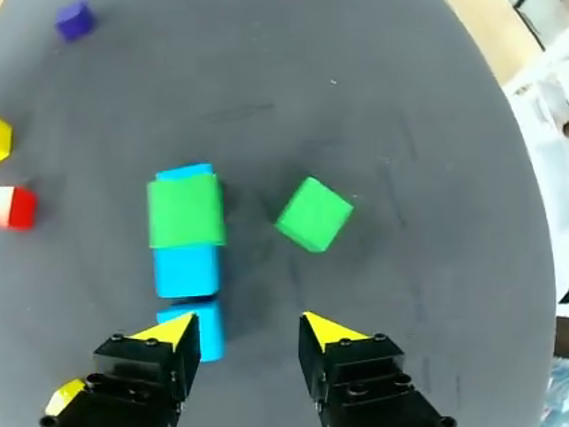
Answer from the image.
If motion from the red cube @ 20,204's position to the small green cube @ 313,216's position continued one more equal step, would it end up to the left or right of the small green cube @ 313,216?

right

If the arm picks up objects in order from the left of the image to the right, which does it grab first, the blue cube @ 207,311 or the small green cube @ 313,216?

the blue cube

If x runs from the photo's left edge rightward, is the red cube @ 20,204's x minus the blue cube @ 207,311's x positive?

no

